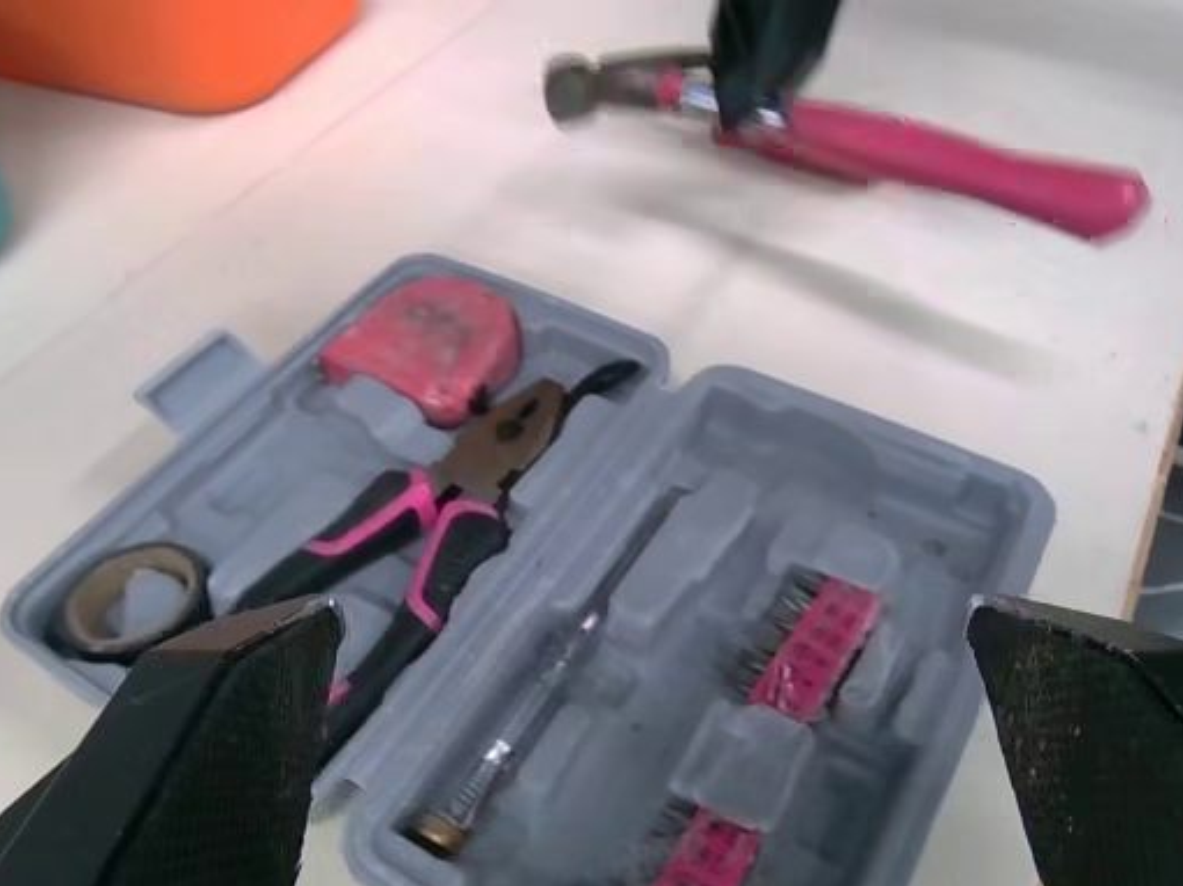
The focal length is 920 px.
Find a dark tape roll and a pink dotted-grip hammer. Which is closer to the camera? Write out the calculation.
Dark tape roll: pixel (84, 636), depth: about 26.4 cm
Pink dotted-grip hammer: pixel (836, 140), depth: about 31.4 cm
Comparison: 26.4 < 31.4
Answer: dark tape roll
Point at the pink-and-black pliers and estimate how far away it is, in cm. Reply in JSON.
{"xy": [448, 499], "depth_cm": 29.2}
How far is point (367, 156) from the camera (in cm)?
44.1
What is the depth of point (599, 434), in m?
0.300
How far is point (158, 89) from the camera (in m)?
0.454
